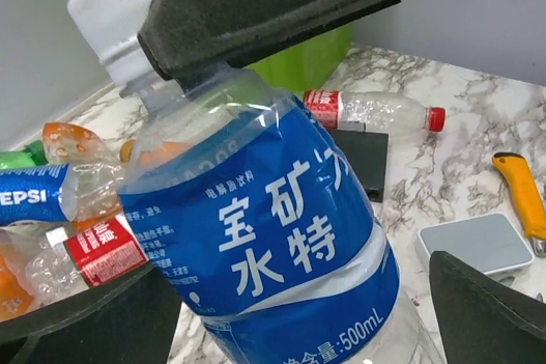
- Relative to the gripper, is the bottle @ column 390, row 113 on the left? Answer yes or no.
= No
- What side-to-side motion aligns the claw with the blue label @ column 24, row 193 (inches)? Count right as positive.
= -11.3
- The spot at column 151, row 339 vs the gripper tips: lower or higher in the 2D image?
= Lower
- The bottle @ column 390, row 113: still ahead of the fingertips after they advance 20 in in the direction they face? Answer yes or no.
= No
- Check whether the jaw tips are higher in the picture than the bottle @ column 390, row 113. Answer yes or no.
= No
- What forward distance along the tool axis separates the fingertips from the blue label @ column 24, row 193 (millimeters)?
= 182
